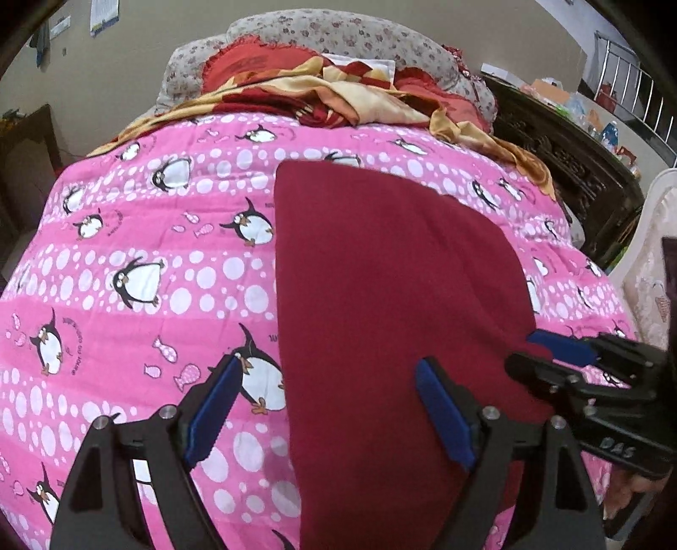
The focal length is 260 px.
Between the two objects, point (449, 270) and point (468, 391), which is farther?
point (449, 270)

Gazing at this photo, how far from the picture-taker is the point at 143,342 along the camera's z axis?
0.501ft

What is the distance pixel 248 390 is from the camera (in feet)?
0.493

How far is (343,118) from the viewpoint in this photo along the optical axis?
0.299m

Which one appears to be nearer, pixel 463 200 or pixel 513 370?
pixel 513 370

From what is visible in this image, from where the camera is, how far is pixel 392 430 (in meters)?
0.097

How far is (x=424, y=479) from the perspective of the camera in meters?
0.087

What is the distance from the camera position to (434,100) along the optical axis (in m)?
0.350

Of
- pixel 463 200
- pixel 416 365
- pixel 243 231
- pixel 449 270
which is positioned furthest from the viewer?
pixel 463 200

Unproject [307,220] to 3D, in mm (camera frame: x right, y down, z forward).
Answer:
(-12, -43, 156)

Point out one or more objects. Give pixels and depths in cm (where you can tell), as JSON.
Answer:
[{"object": "pillows", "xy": [338, 33]}, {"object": "quilt", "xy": [140, 262], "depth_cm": 18.8}, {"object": "crumpled blanket", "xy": [338, 93], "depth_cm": 29.2}, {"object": "folded garment", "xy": [393, 305], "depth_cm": 13.1}]

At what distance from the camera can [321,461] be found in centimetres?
9.1

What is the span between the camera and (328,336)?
12.0 centimetres

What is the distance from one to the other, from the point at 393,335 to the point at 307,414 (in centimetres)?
5.5

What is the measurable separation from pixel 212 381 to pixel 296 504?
3.86 inches

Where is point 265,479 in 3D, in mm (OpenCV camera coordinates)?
(-36, 111, 119)

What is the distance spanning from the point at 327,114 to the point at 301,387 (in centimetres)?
33.7

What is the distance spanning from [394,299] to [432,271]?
3.7cm
